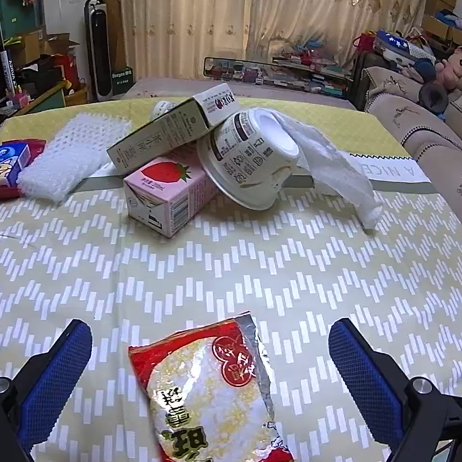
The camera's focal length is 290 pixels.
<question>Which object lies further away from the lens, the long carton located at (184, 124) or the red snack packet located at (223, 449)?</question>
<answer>long carton</answer>
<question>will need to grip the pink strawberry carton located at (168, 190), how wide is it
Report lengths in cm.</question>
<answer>8</answer>
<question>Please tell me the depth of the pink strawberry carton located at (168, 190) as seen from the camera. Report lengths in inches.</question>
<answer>9</answer>
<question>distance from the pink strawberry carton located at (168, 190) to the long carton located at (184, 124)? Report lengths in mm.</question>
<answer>59</answer>
